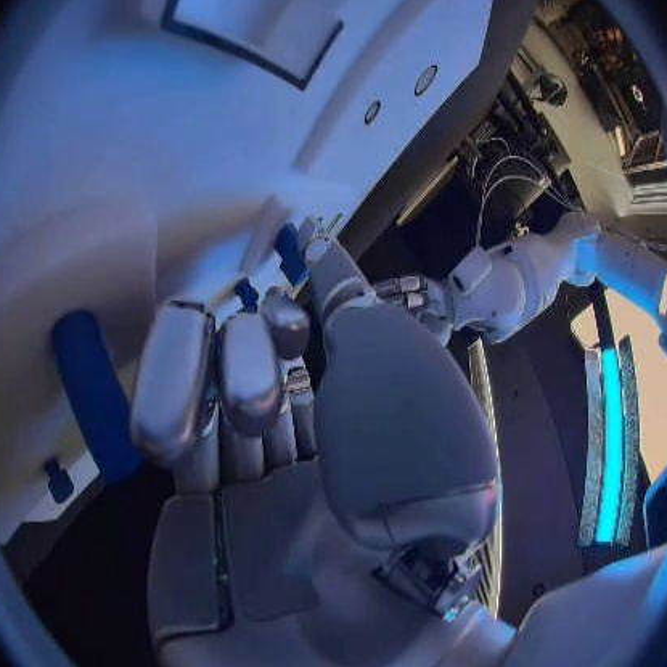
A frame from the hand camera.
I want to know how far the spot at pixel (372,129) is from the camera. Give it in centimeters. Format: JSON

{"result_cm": 11.0}

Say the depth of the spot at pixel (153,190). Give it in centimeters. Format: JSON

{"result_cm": 4.8}

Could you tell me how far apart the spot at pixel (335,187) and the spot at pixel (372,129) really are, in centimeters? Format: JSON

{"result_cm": 4.5}

